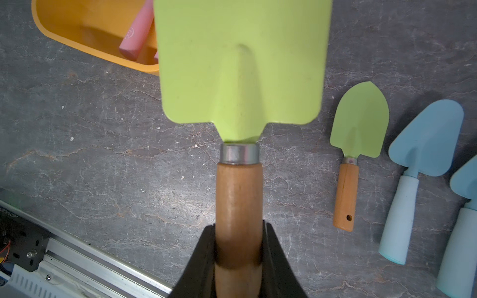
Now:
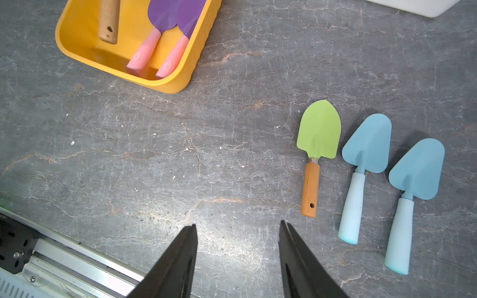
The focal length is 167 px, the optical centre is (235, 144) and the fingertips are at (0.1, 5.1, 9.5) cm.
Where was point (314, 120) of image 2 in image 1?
[352, 109]
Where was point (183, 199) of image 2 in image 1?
[193, 201]
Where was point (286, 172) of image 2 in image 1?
[315, 173]
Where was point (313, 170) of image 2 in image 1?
[351, 173]
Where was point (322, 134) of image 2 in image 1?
[362, 127]
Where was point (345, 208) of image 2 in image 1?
[389, 220]
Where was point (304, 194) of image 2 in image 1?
[339, 203]
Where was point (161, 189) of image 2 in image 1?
[169, 191]
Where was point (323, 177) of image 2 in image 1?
[361, 180]
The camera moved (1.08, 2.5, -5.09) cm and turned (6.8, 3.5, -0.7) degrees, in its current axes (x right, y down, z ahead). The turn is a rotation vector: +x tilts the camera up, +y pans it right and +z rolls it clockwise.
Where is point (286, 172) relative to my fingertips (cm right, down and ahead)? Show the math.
Match in image 1: (315, 173)
Lens distortion: small
With the camera's turn undone = (315, 173) rotated by (-6.8, -3.5, 0.7) degrees = (304, 194)
Shift in y = 194 - 172 = 22 px
Pixels from centre = 194 - 144 = 50 px
Depth = (focal length × move down - pixels from centre × move ahead) / shift = (167 × 2.5 - 50 × (-5.09)) / 22 = (417.5 - (-254.5)) / 22 = 672 / 22 = 30.5 cm
Right of the camera ≈ 9.5 cm
Down from the camera ≈ 4.7 cm
From the fingertips = (right, down, depth) - fingertips = (9.5, 4.7, 30.5) - (0.1, 5.1, 9.5) = (9.4, -0.4, 21.0) cm
Between the fingers? no
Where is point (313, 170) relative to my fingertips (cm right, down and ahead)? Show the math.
Match in image 1: (351, 173)
Lens distortion: small
With the camera's turn undone = (351, 173) rotated by (-6.8, -3.5, 0.7) degrees = (339, 194)
Shift in x = 339 - 313 = 26 px
Pixels from centre = 339 - 235 = 104 px
Depth = (focal length × move right - pixels from centre × move ahead) / shift = (167 × 1.08 - 104 × (-5.09)) / 26 = (180.36 - (-529.36)) / 26 = 709.72 / 26 = 27.3 cm
Right of the camera ≈ 12.9 cm
Down from the camera ≈ 3.9 cm
From the fingertips = (right, down, depth) - fingertips = (12.9, 3.9, 27.3) - (0.1, 5.1, 9.5) = (12.8, -1.2, 17.8) cm
Between the fingers? no
